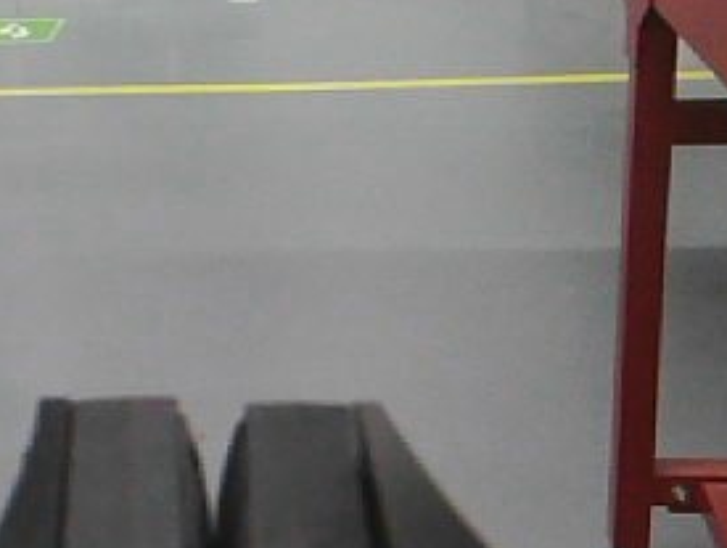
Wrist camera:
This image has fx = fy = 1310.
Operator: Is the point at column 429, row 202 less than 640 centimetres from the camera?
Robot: yes
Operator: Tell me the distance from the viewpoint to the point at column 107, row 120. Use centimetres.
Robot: 301.5 centimetres
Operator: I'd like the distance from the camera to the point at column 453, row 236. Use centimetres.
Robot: 241.0 centimetres
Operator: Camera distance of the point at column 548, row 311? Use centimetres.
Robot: 215.9 centimetres
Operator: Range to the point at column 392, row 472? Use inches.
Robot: 4.2 inches
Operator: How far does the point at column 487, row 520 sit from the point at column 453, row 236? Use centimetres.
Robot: 82.3 centimetres
